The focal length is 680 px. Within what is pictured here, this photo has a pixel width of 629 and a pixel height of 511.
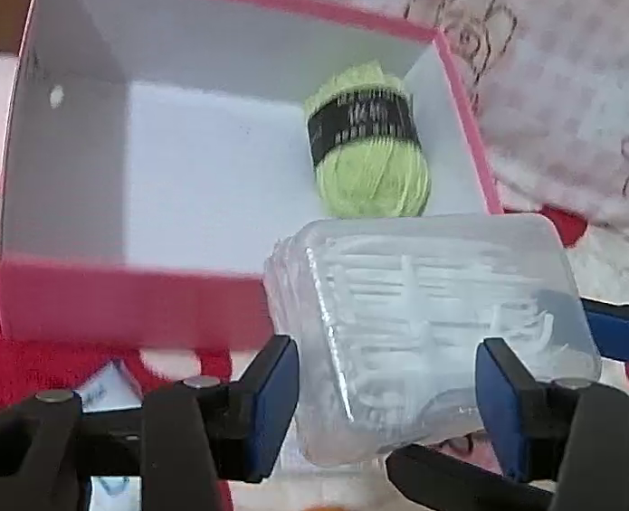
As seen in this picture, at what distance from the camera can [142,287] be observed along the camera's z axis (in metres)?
0.302

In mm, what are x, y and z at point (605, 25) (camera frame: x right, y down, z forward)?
(231, -182, 482)

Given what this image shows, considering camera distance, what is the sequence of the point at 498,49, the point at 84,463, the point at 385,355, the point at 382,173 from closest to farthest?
the point at 84,463
the point at 385,355
the point at 382,173
the point at 498,49

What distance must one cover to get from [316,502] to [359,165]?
0.213 m

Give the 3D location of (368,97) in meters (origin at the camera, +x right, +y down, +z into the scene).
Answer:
(0.036, -0.107, 0.448)

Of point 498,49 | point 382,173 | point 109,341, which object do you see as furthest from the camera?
point 498,49

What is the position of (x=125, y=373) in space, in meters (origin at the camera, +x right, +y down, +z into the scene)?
(-0.108, 0.067, 0.371)

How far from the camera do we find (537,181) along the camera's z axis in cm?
56.4

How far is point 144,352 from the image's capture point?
0.386 meters

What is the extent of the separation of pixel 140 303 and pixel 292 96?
0.244 metres

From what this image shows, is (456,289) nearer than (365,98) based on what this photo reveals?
Yes

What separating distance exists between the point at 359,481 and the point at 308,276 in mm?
273

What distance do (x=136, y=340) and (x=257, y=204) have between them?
0.139 metres

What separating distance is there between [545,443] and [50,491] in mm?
71

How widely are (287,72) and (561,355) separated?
359mm

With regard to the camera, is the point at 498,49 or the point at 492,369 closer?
the point at 492,369

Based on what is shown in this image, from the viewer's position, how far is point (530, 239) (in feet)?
0.592

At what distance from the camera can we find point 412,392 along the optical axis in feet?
0.503

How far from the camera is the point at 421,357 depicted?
15.7 cm

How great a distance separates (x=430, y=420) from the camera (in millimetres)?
152

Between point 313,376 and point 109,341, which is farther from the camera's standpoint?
point 109,341

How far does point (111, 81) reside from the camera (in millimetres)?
459

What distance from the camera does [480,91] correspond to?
51.2 cm
